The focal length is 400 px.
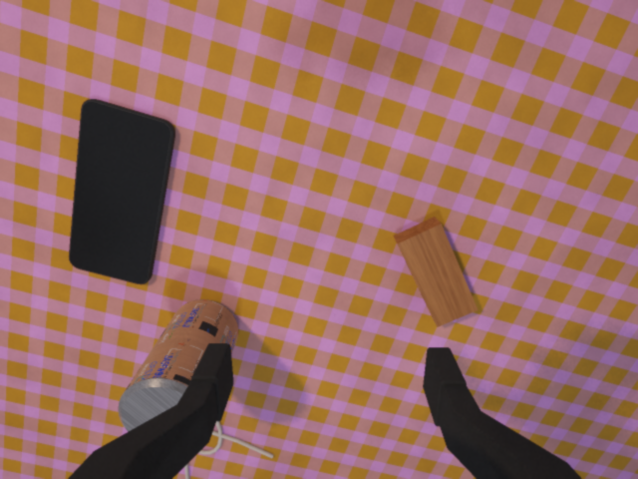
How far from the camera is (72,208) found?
358 millimetres

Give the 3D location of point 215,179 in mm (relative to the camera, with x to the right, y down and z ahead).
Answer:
(-91, -53, 349)

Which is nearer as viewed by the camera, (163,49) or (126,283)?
(163,49)

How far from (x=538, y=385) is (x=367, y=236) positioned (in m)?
0.257

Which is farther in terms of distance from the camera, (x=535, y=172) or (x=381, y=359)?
(x=381, y=359)

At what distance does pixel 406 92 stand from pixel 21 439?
1.822 feet

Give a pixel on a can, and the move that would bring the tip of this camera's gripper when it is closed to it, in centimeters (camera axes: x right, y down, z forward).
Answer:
(175,360), offset (-11.1, 5.0, 16.9)

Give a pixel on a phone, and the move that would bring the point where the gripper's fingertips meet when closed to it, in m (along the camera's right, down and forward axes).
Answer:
(119, 191), offset (-0.177, -0.083, 0.216)

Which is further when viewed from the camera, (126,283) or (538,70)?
(126,283)

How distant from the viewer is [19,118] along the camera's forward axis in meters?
0.332

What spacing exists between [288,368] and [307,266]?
0.120 metres

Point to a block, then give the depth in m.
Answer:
(436, 271), 0.356 m

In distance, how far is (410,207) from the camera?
35.8 centimetres

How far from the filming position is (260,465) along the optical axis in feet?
1.532

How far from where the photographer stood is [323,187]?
35.2cm

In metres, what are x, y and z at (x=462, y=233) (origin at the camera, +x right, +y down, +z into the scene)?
(0.132, -0.006, 0.366)

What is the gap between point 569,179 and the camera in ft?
1.145

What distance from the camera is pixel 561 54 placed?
12.38 inches

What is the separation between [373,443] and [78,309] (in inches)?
13.75

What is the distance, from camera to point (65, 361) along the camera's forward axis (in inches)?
16.39
